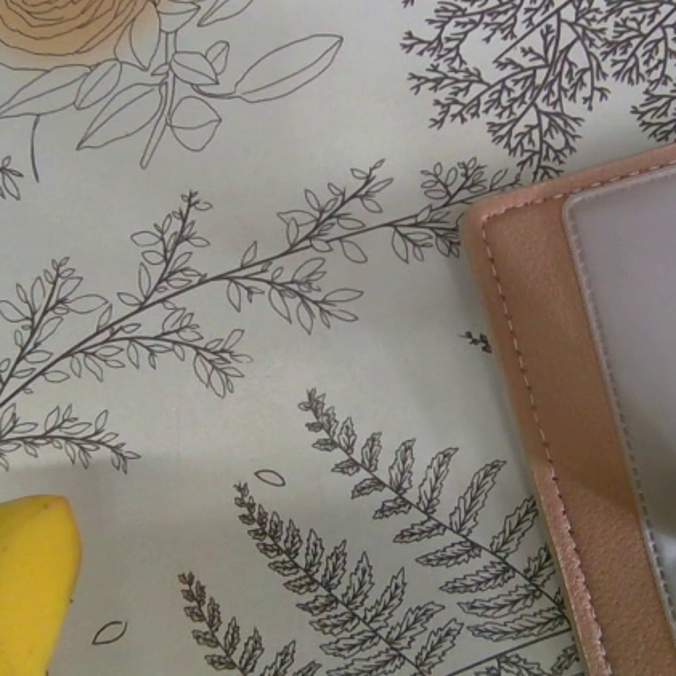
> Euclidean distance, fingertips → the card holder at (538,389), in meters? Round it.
0.03m
